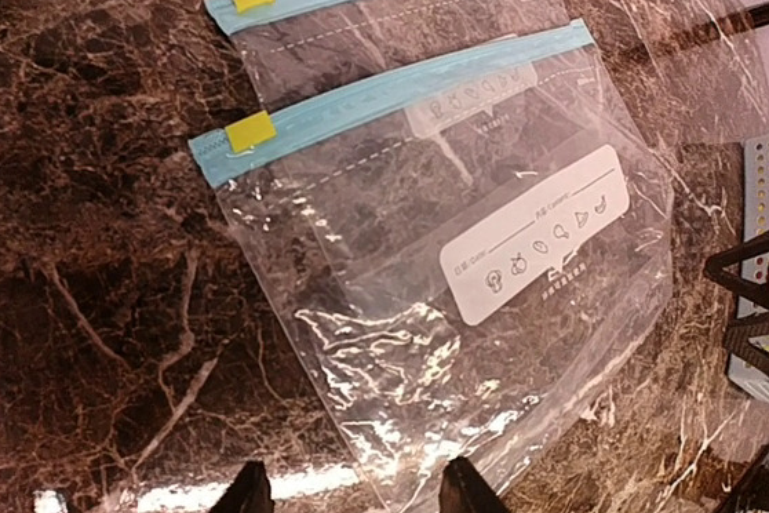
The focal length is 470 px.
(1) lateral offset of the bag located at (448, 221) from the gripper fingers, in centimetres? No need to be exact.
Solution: 4 centimetres right.
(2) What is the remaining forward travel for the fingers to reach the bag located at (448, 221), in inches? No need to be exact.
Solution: 4 inches.
